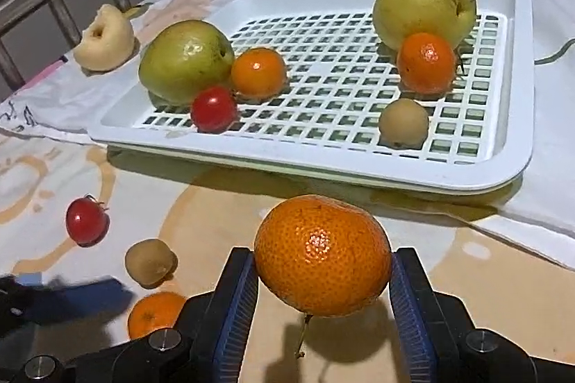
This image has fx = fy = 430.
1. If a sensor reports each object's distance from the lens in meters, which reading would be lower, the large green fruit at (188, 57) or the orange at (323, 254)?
The orange.
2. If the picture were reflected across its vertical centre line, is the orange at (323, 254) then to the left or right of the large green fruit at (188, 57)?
Left.
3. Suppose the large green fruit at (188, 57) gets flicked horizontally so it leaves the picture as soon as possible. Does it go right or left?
Left.
